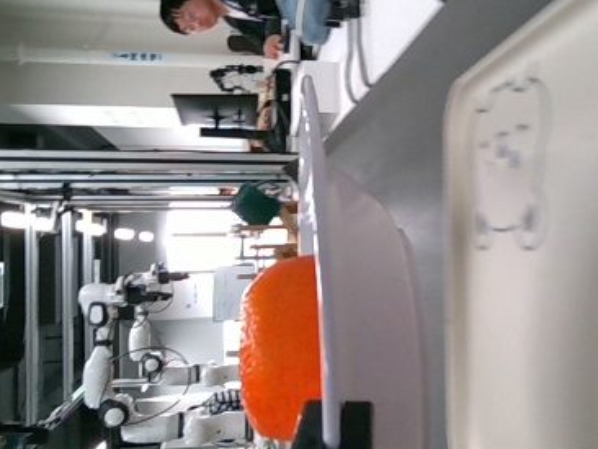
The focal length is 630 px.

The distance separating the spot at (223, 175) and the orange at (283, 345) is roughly 135cm.
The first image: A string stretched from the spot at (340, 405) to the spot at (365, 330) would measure 2cm.
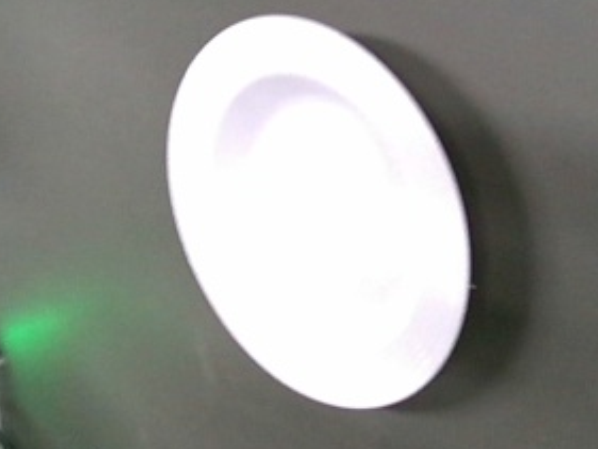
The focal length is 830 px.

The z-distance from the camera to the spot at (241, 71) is 45cm.
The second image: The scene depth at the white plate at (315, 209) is 46cm.
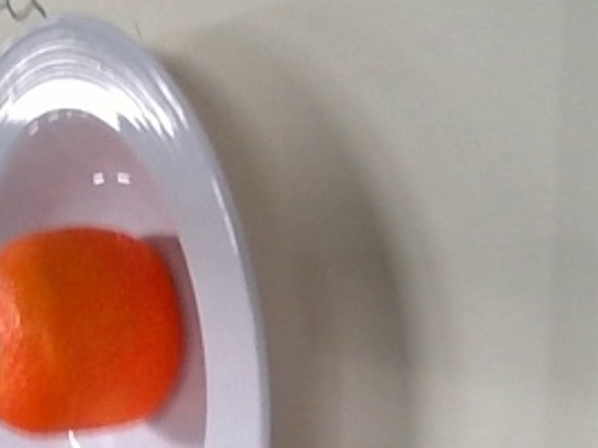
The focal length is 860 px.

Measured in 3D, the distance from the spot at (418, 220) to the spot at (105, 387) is 11cm.
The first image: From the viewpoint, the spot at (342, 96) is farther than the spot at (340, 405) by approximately 98cm.
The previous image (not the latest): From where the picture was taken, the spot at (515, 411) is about 42cm away.
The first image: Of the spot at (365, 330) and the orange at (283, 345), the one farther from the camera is the orange at (283, 345).
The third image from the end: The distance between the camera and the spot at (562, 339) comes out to 29cm.
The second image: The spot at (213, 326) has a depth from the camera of 59cm.
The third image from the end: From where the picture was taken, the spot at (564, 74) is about 29cm away.
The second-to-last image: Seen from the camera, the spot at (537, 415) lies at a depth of 41cm.
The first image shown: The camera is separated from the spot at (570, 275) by 28cm.
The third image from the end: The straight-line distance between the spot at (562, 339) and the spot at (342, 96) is 89cm.
